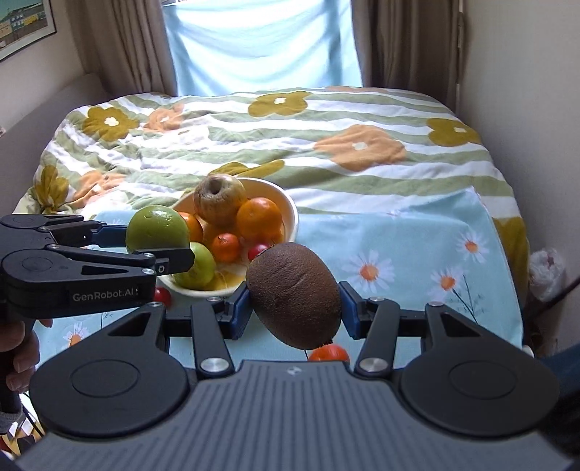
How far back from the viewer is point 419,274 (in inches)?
11.59

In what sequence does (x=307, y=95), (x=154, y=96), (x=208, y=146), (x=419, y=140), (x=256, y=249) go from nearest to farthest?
1. (x=256, y=249)
2. (x=419, y=140)
3. (x=208, y=146)
4. (x=307, y=95)
5. (x=154, y=96)

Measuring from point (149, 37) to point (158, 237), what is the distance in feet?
5.33

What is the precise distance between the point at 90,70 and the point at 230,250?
1846mm

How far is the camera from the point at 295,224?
32.2 cm

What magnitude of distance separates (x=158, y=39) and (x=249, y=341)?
5.534ft

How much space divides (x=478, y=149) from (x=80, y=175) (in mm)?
1497

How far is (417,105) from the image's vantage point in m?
1.01

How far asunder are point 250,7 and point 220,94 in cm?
59.7

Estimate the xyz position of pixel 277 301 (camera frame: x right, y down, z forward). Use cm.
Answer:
(-0.7, 3.5, 11.9)

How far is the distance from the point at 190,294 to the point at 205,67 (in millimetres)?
1602

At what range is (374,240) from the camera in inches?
13.29

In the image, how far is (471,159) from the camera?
26.27 inches

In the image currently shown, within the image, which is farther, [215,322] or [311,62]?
[311,62]

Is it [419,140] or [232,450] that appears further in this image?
[419,140]

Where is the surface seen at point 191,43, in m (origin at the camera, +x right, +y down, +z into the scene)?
(-0.618, -1.093, 1.289)

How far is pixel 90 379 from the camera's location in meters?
0.04

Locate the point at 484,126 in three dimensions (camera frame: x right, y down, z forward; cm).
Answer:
(83.9, -42.6, 91.3)

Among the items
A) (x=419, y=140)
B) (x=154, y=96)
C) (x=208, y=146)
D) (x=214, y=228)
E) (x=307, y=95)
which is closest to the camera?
(x=214, y=228)

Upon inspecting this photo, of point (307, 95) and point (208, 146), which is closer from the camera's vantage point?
point (208, 146)

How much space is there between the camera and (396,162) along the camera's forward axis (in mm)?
734

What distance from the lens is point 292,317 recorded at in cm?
11.6

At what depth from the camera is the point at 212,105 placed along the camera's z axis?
3.648ft
